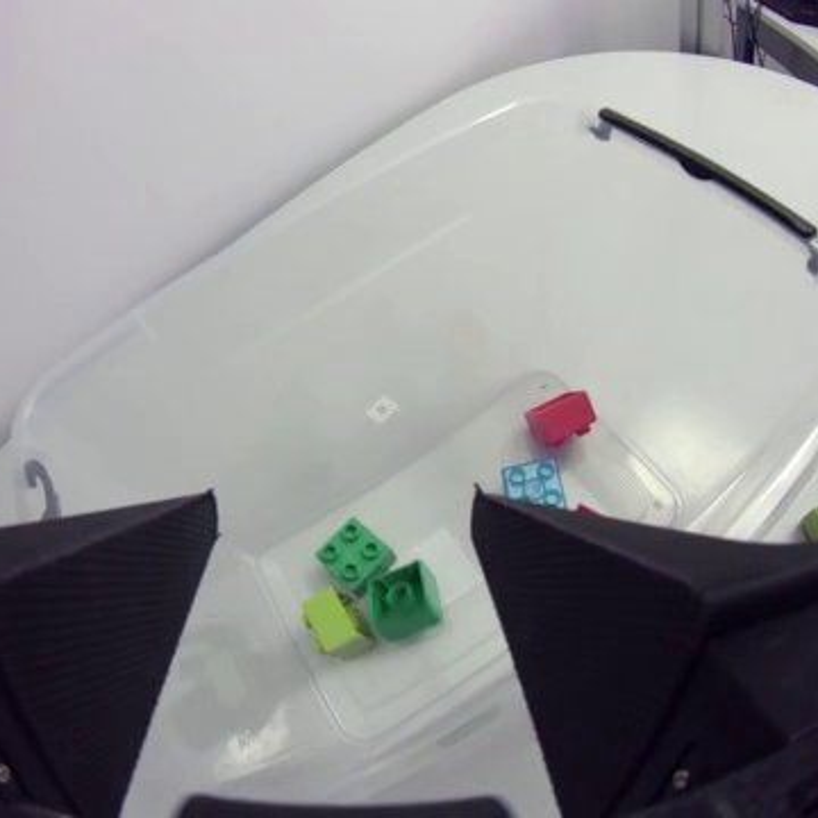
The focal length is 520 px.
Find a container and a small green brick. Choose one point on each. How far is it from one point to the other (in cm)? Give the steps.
Container: at (507, 264), depth ≈ 25.2 cm
Small green brick: at (355, 555), depth ≈ 26.7 cm
Difference across the image ≈ 17.3 cm
Depth difference = 26.7 − 25.2 = 1.5 cm
Distance = √(difference across the image² + depth difference²) = √(17.3² + 1.5²) = 17.4 cm
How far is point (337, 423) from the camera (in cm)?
26.3
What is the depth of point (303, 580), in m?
0.288
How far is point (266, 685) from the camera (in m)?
0.255
